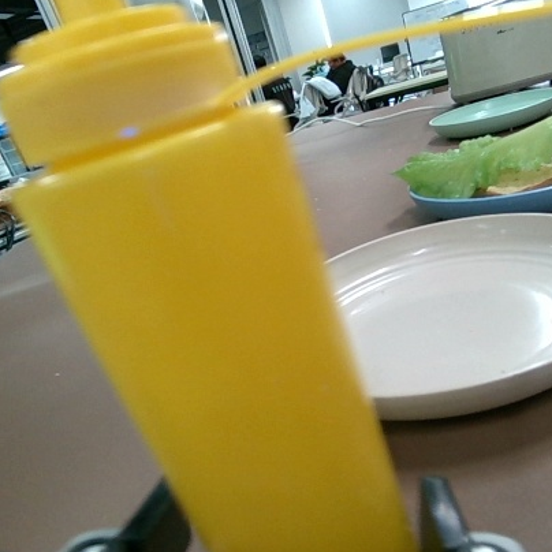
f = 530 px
Question: To slide the lettuce leaf toward the centre of the photo, which side of it should I push, left or right?
Answer: Right.

Question: Trimming the picture from its left side, which would disappear sooner: the lettuce leaf or the yellow bottle at x=167, y=212?
Answer: The yellow bottle.

